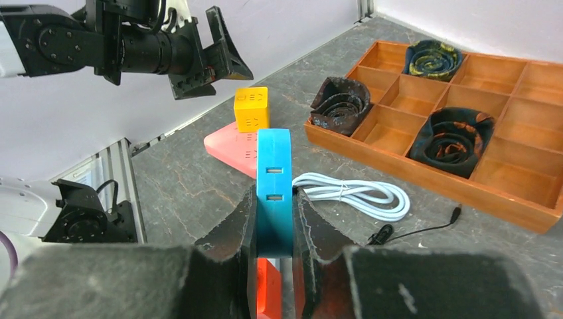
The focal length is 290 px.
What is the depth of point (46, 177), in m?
0.675
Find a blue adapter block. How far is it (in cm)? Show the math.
Position in the image: (274, 214)
Edges: (273, 129), (275, 257)
Size in the image = sqrt((275 - 273)^2 + (257 - 129)^2) = 128 px
Actual size: about 6.0 cm
Distance from the camera = focal length * actual size / size in the image = 290 * 6.0 / 128 = 13.6 cm
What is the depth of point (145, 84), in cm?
65.5
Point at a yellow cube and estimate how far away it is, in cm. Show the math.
Position in the image: (251, 96)
Edges: (250, 88), (252, 131)
Size in the image = sqrt((252 - 250)^2 + (131 - 88)^2) = 43 px
Actual size: about 7.9 cm
Distance from the camera = focal length * actual size / size in the image = 290 * 7.9 / 43 = 53.3 cm
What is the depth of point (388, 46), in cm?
57.2
